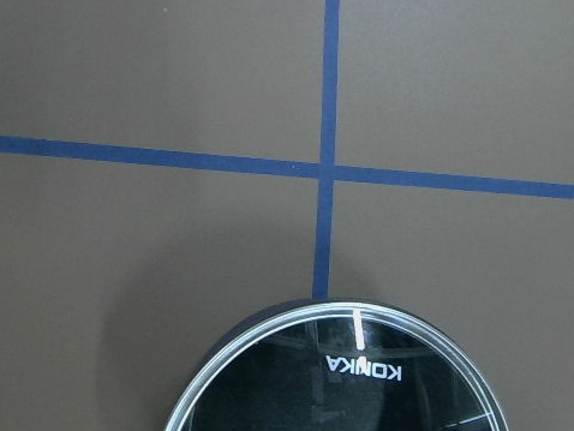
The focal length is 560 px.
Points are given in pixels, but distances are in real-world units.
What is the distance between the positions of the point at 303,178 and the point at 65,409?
0.200 m

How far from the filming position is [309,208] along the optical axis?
1.199 feet

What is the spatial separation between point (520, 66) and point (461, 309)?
17.9cm

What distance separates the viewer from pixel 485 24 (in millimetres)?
391

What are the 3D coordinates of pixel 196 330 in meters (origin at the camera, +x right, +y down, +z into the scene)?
(-0.056, 0.071, 0.350)

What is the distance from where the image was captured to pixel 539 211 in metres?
0.386

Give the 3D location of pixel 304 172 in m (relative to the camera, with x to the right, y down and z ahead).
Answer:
(0.012, -0.029, 0.367)

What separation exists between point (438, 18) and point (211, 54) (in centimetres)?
16.2

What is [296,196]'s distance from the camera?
0.365 meters

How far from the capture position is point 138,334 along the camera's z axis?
346mm

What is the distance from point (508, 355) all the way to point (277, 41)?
263 millimetres

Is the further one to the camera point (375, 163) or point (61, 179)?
point (375, 163)

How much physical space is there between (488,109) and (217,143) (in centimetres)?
19.1

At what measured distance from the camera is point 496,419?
0.311 metres

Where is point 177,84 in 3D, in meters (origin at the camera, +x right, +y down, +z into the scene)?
(-0.071, -0.085, 0.360)

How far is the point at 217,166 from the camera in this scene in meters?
0.360

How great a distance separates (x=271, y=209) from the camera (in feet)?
1.188

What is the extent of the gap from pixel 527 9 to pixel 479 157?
0.120m

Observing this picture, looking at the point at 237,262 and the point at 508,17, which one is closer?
the point at 237,262

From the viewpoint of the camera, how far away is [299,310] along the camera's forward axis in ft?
0.985
